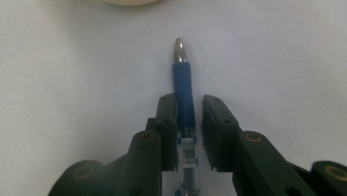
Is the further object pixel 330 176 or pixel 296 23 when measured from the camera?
pixel 296 23

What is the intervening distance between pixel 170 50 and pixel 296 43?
81 millimetres

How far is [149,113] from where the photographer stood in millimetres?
111

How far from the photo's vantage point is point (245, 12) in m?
0.116

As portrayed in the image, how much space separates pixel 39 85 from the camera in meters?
0.114

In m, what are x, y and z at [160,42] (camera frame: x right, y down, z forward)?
(-0.009, -0.036, 0.115)

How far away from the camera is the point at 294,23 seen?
4.51 inches

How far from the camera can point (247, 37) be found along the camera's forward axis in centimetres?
11.4

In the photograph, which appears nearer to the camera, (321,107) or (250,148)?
(250,148)

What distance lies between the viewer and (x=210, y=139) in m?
0.079

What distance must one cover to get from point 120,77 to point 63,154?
0.196 feet

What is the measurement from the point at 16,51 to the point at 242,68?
0.483 ft

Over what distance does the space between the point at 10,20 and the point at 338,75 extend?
216mm

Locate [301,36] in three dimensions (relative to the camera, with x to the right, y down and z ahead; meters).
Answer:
(0.082, -0.040, 0.114)

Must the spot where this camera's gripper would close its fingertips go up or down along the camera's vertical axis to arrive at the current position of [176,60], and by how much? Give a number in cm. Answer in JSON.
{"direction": "up", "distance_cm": 2.9}

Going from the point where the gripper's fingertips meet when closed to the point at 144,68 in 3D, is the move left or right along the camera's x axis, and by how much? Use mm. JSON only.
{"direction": "left", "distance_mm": 27}

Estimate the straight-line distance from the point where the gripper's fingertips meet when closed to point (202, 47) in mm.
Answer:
40

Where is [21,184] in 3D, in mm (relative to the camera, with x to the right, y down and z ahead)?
(-93, 54, 109)

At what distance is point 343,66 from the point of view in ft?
0.367

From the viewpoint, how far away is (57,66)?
0.115 meters

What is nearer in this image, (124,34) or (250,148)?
(250,148)

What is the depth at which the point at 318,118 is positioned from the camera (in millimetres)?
110

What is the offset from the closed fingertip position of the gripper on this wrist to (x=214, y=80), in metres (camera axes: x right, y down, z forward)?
(0.017, -0.018, 0.000)

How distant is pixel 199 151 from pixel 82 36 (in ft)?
0.343

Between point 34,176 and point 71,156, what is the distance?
0.083 ft
